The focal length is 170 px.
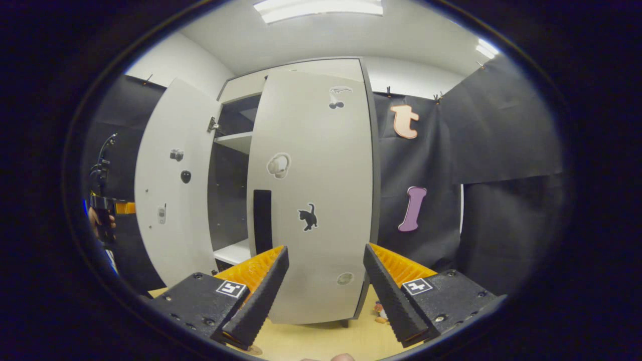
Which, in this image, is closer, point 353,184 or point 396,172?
point 353,184

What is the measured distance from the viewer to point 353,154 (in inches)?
13.44

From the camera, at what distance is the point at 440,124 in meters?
0.805

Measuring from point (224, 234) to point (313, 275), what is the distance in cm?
38.7

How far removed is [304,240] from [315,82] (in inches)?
17.90

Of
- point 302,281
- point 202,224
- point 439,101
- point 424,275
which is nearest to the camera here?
point 424,275

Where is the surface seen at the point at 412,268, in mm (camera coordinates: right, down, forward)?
(65, 69, 86)

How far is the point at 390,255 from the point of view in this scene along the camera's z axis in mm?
112

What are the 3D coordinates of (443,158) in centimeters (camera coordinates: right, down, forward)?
(77.1, -18.4, 78.4)

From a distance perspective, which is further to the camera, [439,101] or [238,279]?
[439,101]

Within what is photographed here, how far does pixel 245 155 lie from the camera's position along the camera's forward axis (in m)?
0.637

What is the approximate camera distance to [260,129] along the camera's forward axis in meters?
0.338

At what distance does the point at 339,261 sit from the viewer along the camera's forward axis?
0.326 metres

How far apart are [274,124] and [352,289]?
1.653 ft

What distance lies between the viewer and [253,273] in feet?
0.299

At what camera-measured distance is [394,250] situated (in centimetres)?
83.3

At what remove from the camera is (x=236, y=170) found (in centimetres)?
58.3

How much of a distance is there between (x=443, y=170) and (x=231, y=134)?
1.148m

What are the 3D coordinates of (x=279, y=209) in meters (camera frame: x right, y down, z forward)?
(-0.091, 0.061, 0.331)

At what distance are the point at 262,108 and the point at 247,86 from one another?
0.227 meters

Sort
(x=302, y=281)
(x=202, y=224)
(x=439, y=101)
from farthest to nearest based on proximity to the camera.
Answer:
(x=439, y=101) > (x=202, y=224) > (x=302, y=281)

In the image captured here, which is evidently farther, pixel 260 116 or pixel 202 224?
pixel 202 224

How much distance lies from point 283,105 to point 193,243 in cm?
52.3
